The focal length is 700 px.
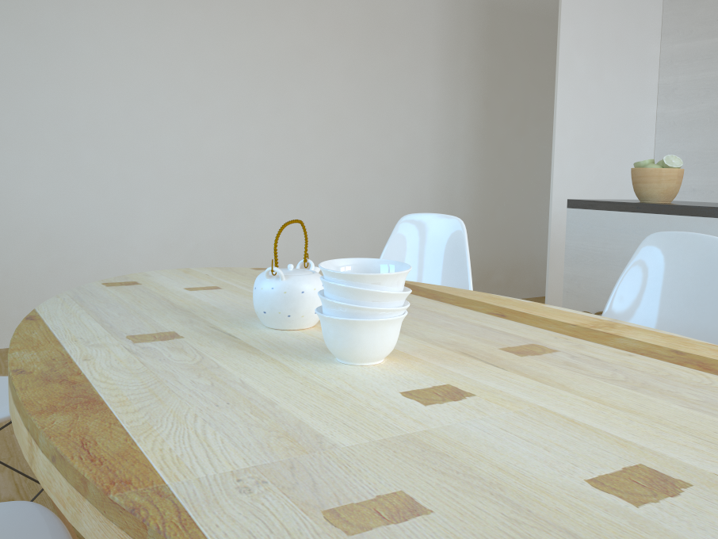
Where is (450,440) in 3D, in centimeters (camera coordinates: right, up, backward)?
(11, -20, -82)

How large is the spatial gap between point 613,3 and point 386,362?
4.02 meters

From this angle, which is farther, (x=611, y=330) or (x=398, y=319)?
(x=611, y=330)

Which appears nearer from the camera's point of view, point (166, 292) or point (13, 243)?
point (166, 292)

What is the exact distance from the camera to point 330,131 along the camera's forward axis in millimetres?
4950

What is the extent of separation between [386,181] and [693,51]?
224 centimetres

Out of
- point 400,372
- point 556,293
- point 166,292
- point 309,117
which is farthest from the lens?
point 309,117

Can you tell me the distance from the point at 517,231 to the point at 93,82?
3.59m

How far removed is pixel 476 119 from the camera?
5.62 meters

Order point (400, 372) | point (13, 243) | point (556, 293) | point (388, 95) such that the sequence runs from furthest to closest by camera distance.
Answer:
1. point (388, 95)
2. point (556, 293)
3. point (13, 243)
4. point (400, 372)

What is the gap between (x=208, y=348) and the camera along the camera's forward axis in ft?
3.98

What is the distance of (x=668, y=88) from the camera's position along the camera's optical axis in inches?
182

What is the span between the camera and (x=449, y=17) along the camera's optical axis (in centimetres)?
536

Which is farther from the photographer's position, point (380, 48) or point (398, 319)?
point (380, 48)

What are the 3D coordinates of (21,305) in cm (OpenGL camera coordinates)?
(-194, -21, -406)

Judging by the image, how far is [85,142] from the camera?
4.11m

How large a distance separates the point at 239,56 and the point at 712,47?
119 inches

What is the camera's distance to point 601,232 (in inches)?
116

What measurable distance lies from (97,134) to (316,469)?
3.86 m

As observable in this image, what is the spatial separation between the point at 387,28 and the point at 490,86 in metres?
1.08

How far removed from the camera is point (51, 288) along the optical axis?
413cm

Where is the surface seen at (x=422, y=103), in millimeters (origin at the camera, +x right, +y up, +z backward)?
(484, 1275, -5324)

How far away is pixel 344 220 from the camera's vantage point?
5.10m
